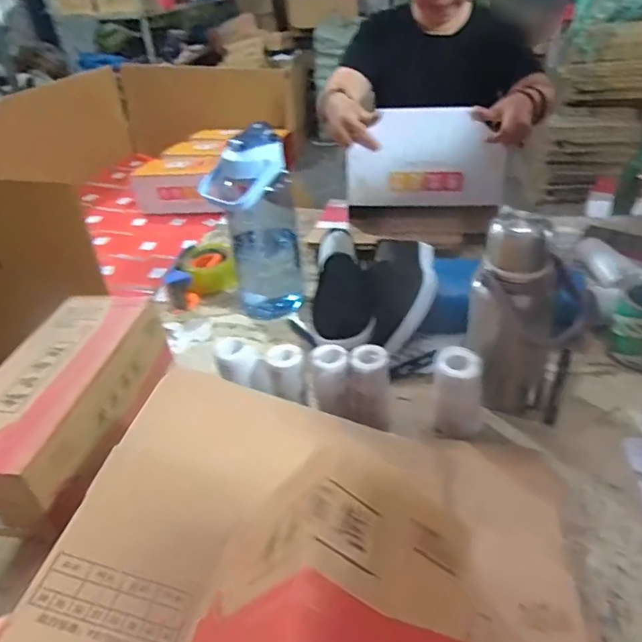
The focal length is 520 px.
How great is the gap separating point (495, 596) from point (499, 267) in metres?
0.317

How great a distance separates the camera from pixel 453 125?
96.6cm

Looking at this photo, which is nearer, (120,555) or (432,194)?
(120,555)

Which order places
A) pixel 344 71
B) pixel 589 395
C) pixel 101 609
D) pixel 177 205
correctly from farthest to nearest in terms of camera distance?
pixel 177 205, pixel 344 71, pixel 589 395, pixel 101 609

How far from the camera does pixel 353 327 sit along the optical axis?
2.547ft

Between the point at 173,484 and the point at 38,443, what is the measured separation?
19.3 centimetres

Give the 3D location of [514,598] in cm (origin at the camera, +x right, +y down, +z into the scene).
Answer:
(15.8, 22.5, 42.9)

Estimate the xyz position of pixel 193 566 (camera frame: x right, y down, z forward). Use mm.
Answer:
(-95, 183, 406)

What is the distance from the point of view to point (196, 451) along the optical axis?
0.457 meters

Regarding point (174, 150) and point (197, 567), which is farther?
point (174, 150)

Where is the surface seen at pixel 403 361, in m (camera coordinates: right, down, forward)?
(0.120, 0.056, 0.758)

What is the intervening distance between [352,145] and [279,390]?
0.579 meters

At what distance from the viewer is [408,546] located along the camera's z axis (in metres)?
0.295

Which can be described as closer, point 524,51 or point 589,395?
point 589,395

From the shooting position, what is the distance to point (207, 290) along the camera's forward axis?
94.8 cm

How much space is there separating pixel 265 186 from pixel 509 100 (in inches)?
21.18

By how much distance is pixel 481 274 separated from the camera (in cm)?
56.8

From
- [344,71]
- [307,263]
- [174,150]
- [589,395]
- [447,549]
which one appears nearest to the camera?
[447,549]

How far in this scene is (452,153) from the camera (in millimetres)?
990

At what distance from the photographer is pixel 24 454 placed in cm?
53.4

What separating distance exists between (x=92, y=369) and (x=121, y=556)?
0.906ft

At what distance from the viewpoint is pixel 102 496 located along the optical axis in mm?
423

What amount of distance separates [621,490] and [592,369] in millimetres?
196
